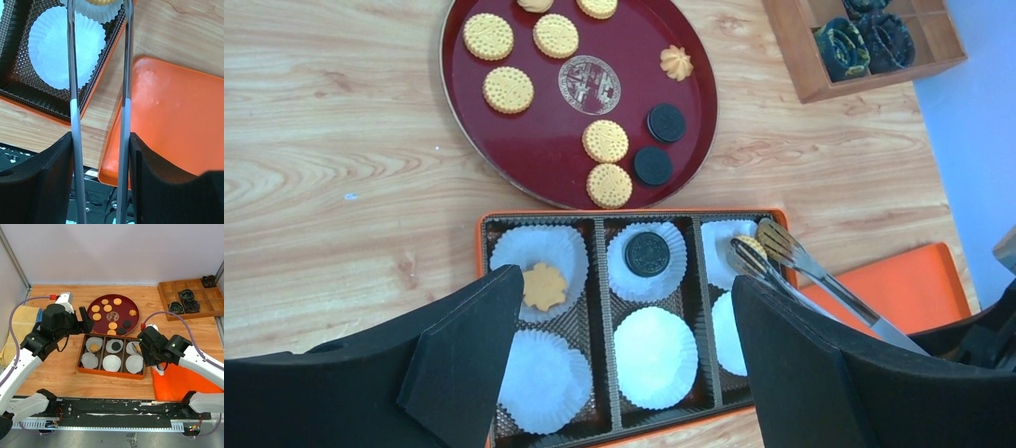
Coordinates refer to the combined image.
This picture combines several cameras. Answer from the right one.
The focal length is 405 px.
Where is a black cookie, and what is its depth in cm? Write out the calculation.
Position in the image: (647, 254)
Edge pixels: (646, 232), (646, 277)
Size in pixels = 277 - 232 = 45 px
True size ≈ 4.6 cm
Depth = focal length · true size / size in pixels = 405 · 4.6 / 45 = 41.4 cm
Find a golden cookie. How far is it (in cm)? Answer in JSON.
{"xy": [754, 245], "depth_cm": 45.2}
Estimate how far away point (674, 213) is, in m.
0.404
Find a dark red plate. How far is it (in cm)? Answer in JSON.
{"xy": [542, 140], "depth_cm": 40.9}
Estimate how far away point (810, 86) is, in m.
0.542
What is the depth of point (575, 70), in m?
0.438
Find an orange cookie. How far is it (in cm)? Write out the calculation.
Position in the image: (544, 286)
Edge pixels: (544, 263), (546, 311)
Size in pixels = √((546 - 544)² + (311 - 263)²) = 48 px
True size ≈ 4.3 cm
Depth = focal length · true size / size in pixels = 405 · 4.3 / 48 = 36.3 cm
